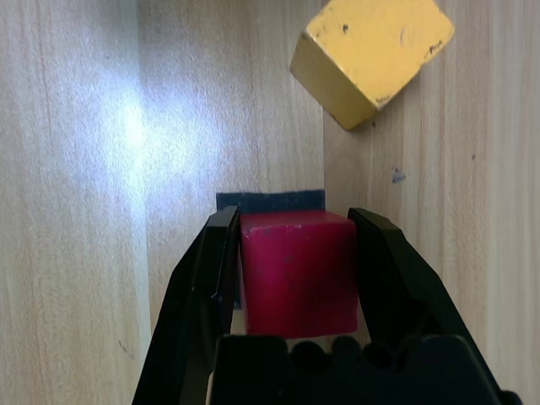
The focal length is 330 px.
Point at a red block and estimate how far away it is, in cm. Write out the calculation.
Position in the image: (299, 255)
Edges: (243, 276), (353, 273)
Size in pixels = sqrt((353 - 243)**2 + (276 - 273)**2) = 110 px
True size ~ 3.9 cm
Depth = focal length * true size / size in pixels = 330 * 3.9 / 110 = 11.7 cm
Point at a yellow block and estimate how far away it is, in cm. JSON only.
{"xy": [363, 48], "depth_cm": 11.9}
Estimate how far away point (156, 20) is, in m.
0.15
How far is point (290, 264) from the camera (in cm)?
11.5
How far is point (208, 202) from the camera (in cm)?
15.3
